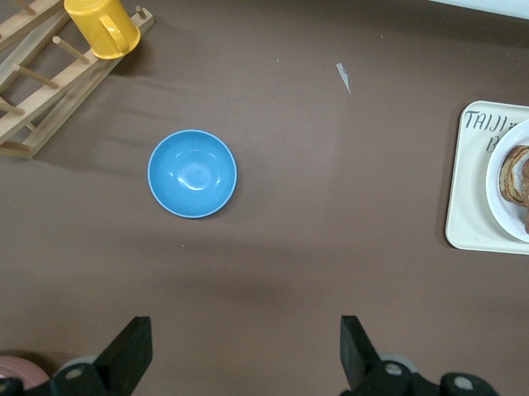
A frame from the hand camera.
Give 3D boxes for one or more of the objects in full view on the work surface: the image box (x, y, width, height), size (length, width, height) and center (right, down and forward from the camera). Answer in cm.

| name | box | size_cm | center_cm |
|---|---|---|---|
| blue bowl | [148, 130, 88, 88] | [13.4, 13.1, 4.7] | [-11.3, -3.8, 52.1] |

